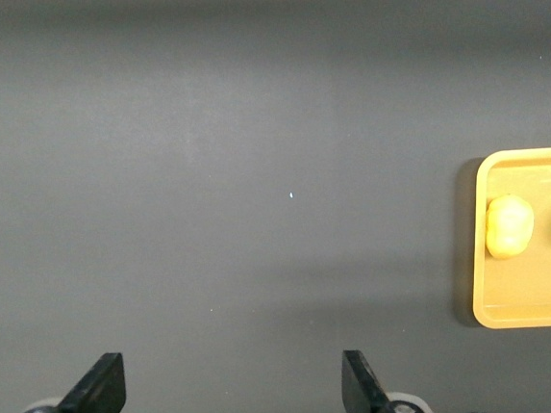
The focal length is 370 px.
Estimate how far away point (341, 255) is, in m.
0.578
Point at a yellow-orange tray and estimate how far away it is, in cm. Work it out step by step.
Position in the image: (518, 289)
Endpoints: (517, 150), (517, 326)
Size in the image = 326 - 150 = 176 px
Physical size ≈ 26.1 cm
Depth = focal length × physical size / size in the image = 370 × 26.1 / 176 = 54.9 cm
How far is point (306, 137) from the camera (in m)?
0.551
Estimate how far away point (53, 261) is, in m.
0.593
